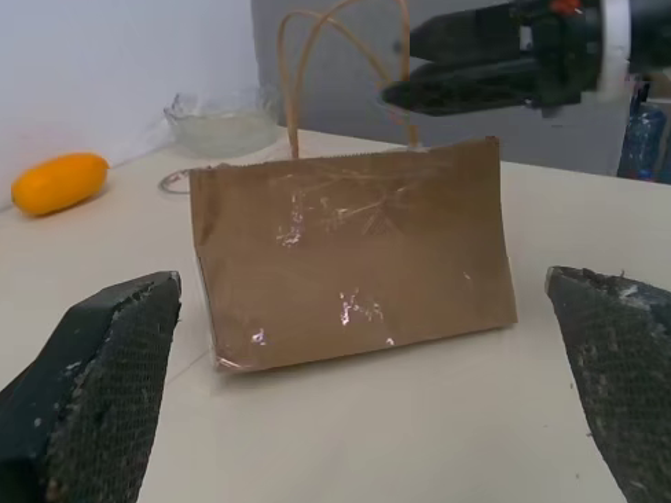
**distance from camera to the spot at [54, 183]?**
58.9 cm

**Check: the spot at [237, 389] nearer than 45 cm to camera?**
yes

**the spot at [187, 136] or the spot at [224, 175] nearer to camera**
the spot at [224, 175]

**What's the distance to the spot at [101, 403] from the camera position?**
6.7 cm

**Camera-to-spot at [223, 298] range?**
32.5 cm

